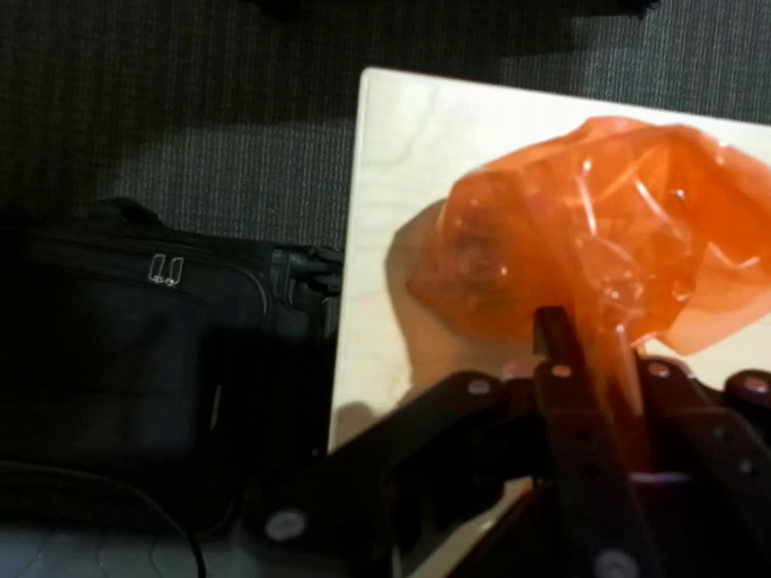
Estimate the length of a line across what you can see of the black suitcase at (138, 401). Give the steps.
Physical size ~ 40.0 cm
Edges: (131, 527), (150, 212)
Size in pixels = sqrt((150 - 131)**2 + (527 - 212)**2) = 316 px
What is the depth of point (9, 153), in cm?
87.5
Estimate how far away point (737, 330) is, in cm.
18.8
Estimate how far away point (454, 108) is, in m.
0.188
